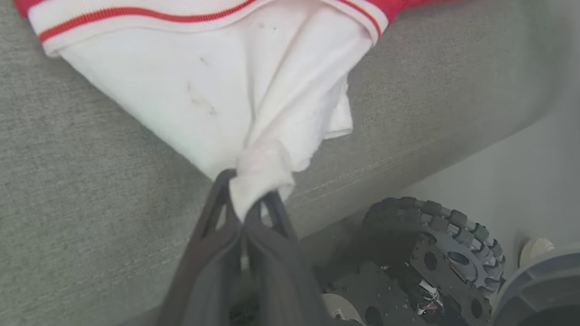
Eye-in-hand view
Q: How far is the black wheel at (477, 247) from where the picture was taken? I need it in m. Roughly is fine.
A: About 0.54 meters
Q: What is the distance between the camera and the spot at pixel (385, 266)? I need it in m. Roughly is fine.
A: About 0.55 meters
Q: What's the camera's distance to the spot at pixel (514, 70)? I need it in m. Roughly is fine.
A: About 0.35 meters
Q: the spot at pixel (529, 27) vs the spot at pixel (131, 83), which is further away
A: The spot at pixel (529, 27)
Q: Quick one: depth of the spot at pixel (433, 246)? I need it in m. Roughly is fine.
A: About 0.55 meters
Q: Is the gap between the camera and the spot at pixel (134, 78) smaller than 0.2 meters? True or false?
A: True
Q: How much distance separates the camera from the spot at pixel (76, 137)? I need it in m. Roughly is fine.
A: About 0.14 meters
